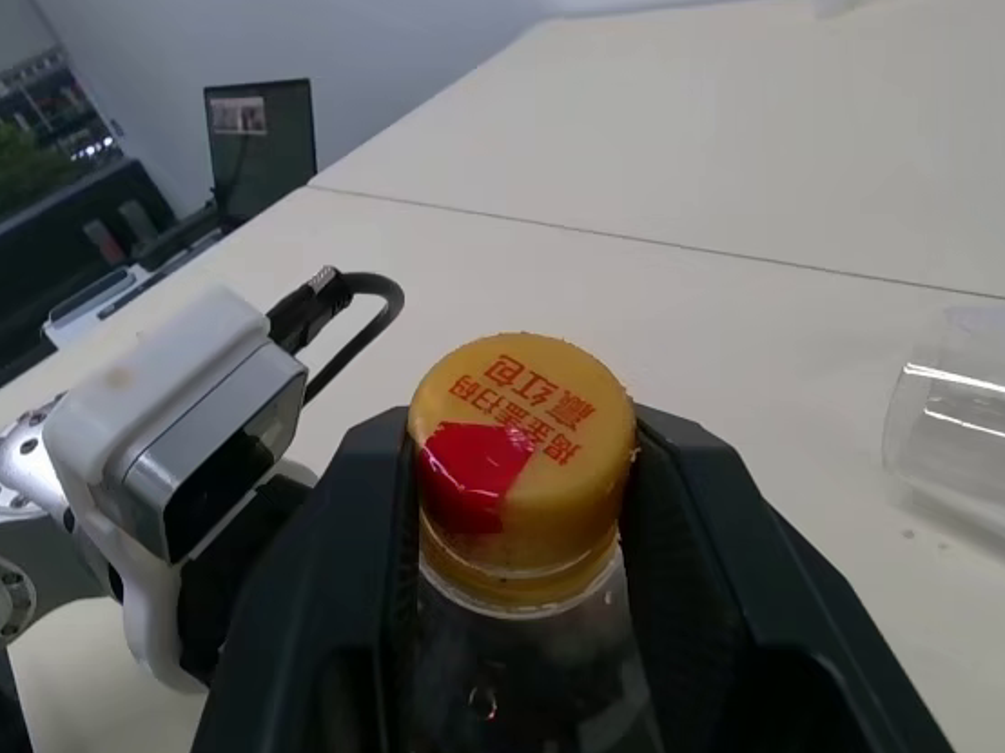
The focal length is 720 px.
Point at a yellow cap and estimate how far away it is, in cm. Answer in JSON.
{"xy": [521, 441], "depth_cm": 8.3}
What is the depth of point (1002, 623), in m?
0.20
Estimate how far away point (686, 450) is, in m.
0.08
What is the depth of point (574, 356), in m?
0.09
